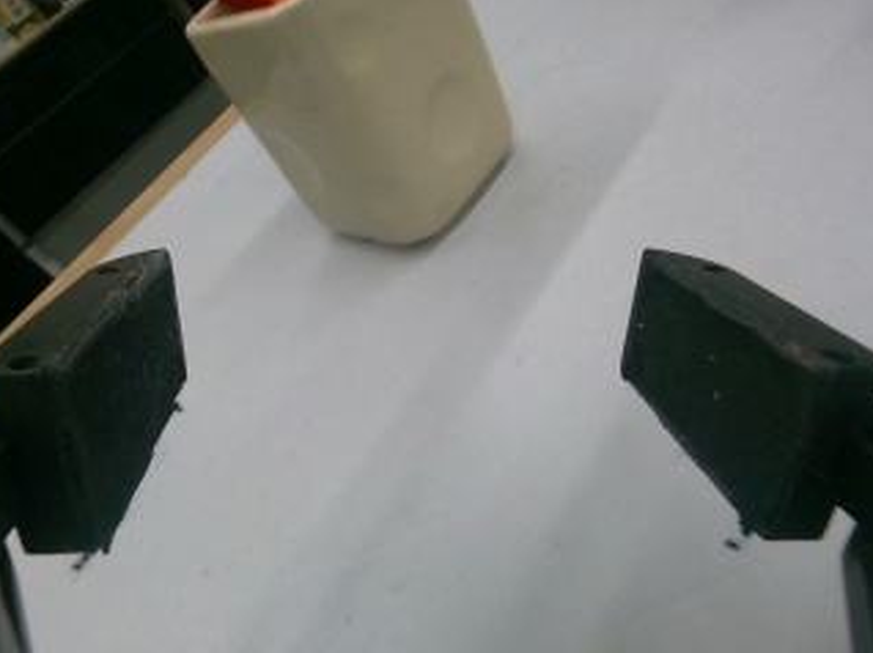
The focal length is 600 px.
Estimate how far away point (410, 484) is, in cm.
17.9
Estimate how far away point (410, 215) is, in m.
0.233
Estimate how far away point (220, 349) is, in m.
0.271
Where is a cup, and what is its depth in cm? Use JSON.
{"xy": [369, 111], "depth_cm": 20.1}
